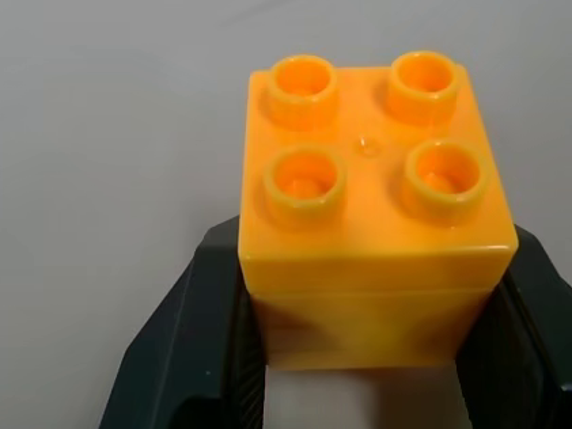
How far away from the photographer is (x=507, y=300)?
0.213ft

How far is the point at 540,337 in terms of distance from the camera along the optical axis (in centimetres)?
6.0

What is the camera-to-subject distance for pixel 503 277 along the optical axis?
6.8 cm

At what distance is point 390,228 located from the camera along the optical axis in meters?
0.065

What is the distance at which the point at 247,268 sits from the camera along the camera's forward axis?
65 millimetres

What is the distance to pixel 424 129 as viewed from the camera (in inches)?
2.91

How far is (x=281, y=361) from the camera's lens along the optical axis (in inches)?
3.38

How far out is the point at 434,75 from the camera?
7.8 centimetres

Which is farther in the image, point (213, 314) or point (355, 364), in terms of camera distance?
point (355, 364)

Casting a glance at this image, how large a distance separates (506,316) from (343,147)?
3.0cm

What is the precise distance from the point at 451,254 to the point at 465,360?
26 mm

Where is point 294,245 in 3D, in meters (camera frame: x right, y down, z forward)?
(0.001, 0.004, 0.064)

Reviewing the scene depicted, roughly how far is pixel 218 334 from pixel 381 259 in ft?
0.068

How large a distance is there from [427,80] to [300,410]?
0.055 metres

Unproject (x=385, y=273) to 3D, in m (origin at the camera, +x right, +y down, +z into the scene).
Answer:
(0.012, 0.007, 0.066)

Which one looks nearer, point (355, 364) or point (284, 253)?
point (284, 253)

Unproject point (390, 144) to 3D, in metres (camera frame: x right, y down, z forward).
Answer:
(0.014, -0.010, 0.073)

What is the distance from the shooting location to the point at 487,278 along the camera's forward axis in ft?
0.217
